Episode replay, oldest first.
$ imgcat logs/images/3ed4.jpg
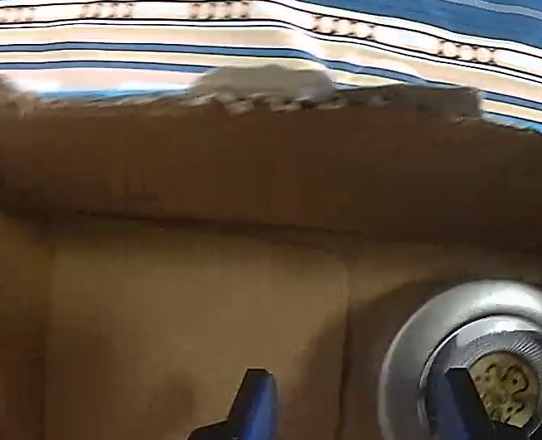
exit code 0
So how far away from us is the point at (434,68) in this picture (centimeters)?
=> Maybe 19.3 cm.
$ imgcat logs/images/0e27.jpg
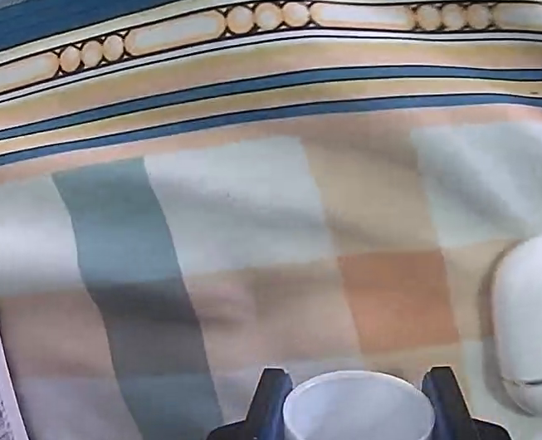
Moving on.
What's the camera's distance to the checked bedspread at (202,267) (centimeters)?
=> 14.2 cm or so.
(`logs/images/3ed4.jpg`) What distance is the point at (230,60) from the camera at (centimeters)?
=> Maybe 19.6 cm.
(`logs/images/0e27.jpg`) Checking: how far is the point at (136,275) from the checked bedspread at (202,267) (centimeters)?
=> Looks like 2.0 cm.
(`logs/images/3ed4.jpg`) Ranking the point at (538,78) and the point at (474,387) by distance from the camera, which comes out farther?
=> The point at (538,78), it's more distant.
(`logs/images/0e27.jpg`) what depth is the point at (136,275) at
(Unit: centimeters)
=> Approximately 14.3 cm.
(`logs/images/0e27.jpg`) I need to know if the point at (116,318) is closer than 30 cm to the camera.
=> Yes
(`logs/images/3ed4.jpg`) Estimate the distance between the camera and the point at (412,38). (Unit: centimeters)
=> It's 19.5 cm away.
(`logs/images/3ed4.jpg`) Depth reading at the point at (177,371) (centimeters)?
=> 18.5 cm from the camera.
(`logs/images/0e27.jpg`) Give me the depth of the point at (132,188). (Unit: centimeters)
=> Roughly 14.2 cm from the viewpoint.
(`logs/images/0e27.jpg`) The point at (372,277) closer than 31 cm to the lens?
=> Yes
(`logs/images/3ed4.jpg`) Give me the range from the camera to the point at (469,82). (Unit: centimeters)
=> Estimated at 19.1 cm.
